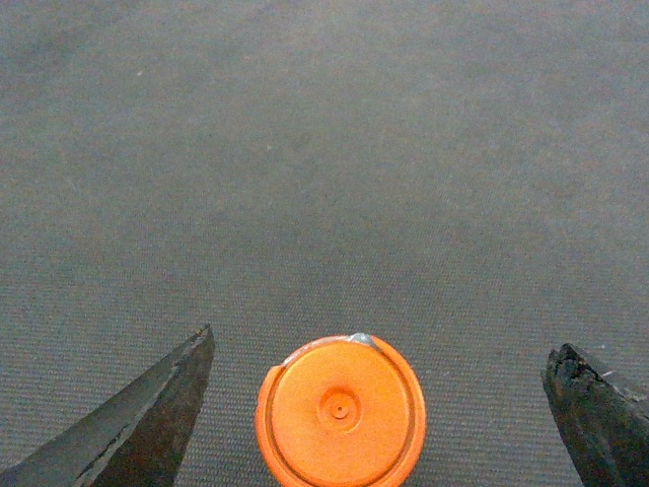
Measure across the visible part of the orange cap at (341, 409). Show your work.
True span ~ 4.4 cm
Opposite edges: (257, 409), (424, 409)
Apparent span = 424 - 257 = 167 px
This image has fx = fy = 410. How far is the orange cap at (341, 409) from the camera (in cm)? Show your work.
Distance from the camera = focal length * true span / apparent span = 410 * 4.4 / 167 = 10.8 cm
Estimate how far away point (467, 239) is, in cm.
25.1
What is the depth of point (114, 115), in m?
0.361
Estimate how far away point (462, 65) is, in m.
0.397
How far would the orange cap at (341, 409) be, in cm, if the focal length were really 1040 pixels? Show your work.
Distance from the camera = focal length * true span / apparent span = 1040 * 4.4 / 167 = 27.4 cm
